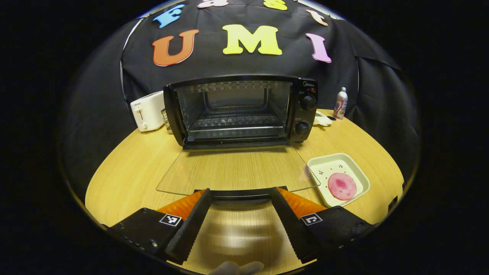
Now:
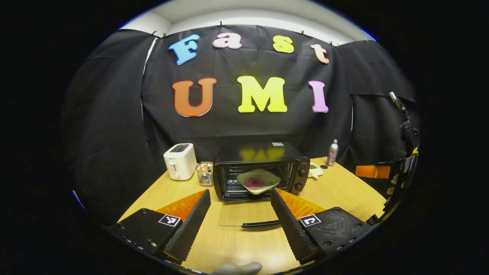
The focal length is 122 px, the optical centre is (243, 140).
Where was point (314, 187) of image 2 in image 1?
[322, 137]
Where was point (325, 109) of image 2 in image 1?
[328, 59]
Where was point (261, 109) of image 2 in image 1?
[250, 50]
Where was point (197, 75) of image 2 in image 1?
[178, 30]
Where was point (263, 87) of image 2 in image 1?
[252, 32]
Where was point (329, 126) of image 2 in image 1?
[333, 80]
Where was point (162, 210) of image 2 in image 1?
on the gripper
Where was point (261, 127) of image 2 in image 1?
[251, 68]
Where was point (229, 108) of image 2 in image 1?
[212, 52]
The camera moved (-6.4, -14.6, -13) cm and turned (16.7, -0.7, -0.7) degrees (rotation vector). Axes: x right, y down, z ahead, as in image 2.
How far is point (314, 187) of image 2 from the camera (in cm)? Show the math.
Same point in image 1: (322, 137)
Lens distortion: too large to triangulate
Depth ≈ 43.4 cm
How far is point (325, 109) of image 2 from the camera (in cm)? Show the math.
Same point in image 1: (328, 59)
Lens distortion: too large to triangulate
Depth ≈ 74.7 cm
